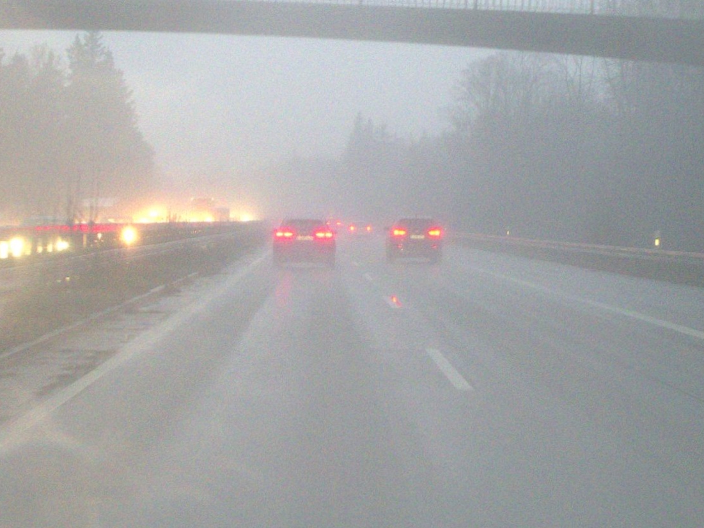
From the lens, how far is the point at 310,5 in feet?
139

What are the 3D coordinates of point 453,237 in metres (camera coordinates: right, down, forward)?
(3.52, -0.91, 75.99)

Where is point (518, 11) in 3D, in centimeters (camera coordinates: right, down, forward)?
(321, -482, 4211)

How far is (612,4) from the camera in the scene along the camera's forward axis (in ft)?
138

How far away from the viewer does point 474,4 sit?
42147 mm

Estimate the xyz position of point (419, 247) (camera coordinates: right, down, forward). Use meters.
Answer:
(2.32, -0.58, 75.91)

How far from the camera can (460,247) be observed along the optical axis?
76.0 m

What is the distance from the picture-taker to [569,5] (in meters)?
42.2

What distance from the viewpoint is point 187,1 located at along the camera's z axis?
42122 mm

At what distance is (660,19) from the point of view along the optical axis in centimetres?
4215

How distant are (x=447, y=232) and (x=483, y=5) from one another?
3393 centimetres

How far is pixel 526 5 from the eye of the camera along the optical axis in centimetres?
4221

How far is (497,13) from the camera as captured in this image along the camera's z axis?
138 ft
